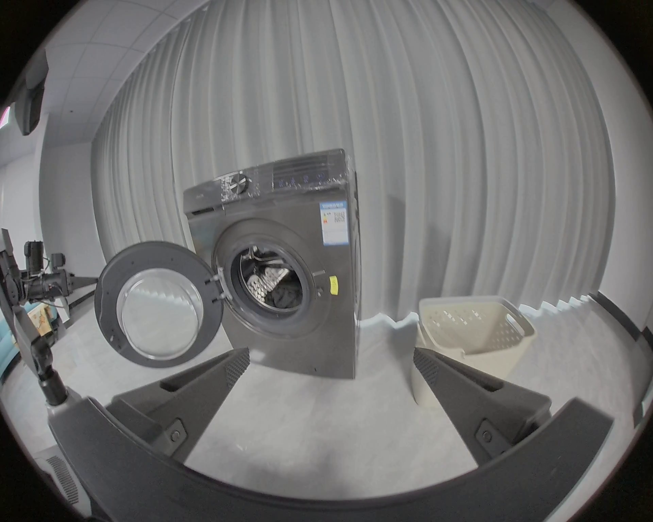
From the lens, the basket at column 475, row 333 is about 57 cm away.
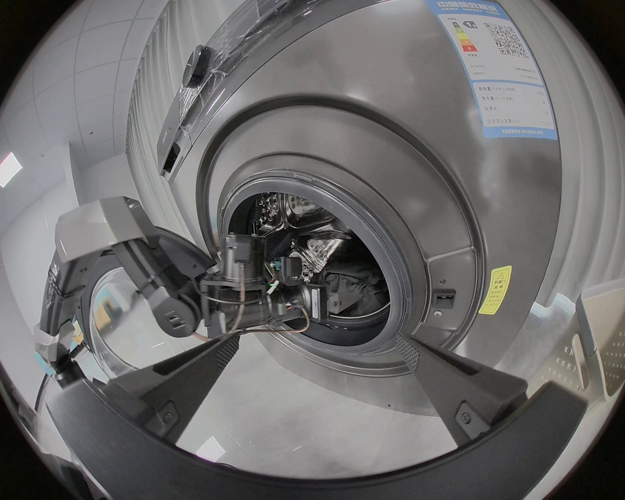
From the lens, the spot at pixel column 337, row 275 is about 40 cm away.
